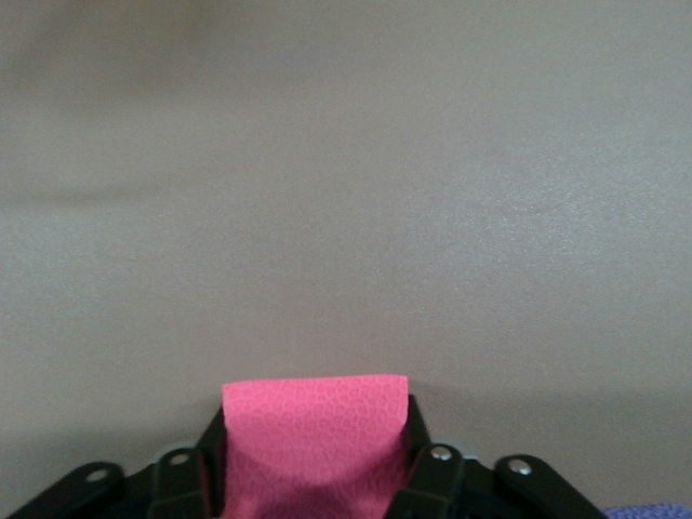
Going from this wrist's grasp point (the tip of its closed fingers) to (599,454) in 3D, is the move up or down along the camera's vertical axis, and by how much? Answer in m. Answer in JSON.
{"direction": "down", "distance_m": 0.026}

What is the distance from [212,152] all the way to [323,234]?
0.071 meters

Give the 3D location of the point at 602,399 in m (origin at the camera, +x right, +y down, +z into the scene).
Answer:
(0.114, 0.062, 0.186)

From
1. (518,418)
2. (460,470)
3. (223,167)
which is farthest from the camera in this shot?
(223,167)

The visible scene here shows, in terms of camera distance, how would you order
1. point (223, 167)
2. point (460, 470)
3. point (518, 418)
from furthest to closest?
point (223, 167), point (518, 418), point (460, 470)

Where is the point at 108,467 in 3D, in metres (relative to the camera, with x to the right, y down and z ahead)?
(-0.062, 0.054, 0.108)

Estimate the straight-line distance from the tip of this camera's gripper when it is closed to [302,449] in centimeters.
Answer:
4.0

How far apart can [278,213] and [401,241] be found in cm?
6.1

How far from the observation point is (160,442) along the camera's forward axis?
0.622 ft

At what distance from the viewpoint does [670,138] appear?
20.4 cm

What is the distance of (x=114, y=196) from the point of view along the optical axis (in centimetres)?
20.8

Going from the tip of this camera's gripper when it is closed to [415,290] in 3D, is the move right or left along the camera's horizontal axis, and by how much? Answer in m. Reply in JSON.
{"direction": "right", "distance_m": 0.042}

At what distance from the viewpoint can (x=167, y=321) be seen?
0.198 metres

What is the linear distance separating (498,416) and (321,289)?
99mm

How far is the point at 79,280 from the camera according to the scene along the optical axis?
202 mm

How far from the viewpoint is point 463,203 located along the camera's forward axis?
202 millimetres

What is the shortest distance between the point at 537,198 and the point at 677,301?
0.079 m

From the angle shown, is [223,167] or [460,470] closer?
[460,470]

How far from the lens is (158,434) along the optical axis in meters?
0.190

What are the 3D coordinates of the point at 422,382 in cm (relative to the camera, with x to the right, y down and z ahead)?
(3.3, 5.5, 18.9)

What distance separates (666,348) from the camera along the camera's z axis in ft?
0.620

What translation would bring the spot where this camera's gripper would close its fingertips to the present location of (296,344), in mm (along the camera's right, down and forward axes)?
(-13, -21, 30)

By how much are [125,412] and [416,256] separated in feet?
0.503

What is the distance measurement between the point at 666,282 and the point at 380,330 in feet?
0.446

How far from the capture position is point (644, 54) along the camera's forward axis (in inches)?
8.34

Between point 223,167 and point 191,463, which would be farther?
point 223,167

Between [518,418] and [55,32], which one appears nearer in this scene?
[518,418]
